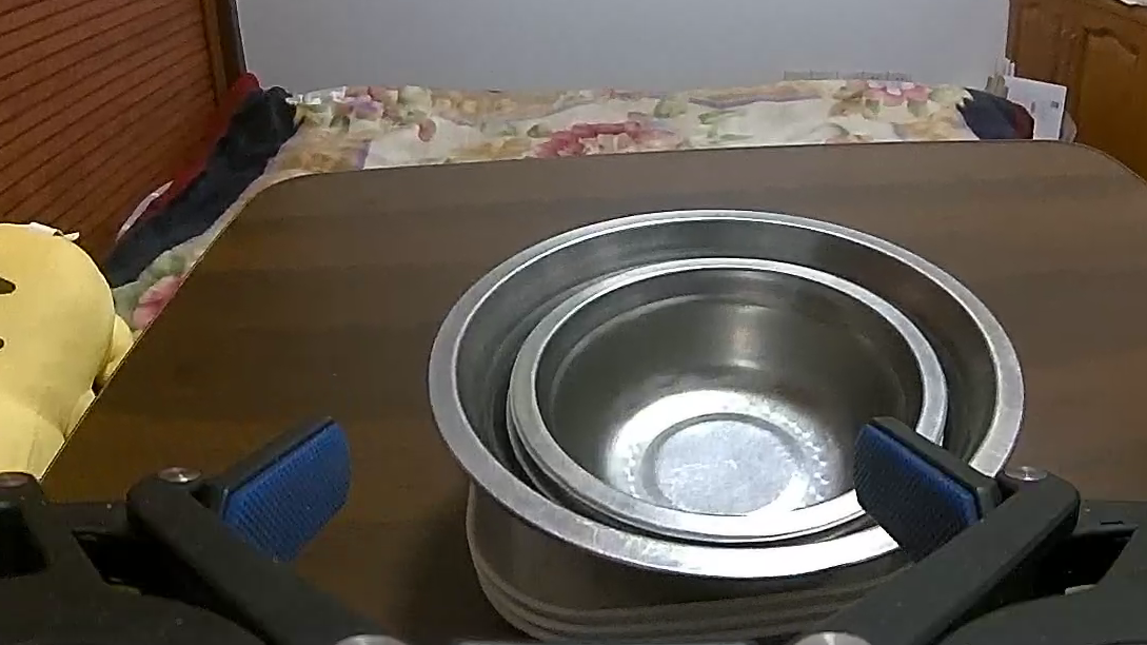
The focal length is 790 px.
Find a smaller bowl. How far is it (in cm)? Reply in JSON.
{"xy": [691, 399], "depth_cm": 27.8}
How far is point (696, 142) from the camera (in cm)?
139.8
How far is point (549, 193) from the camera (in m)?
0.521
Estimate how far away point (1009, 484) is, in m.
0.095
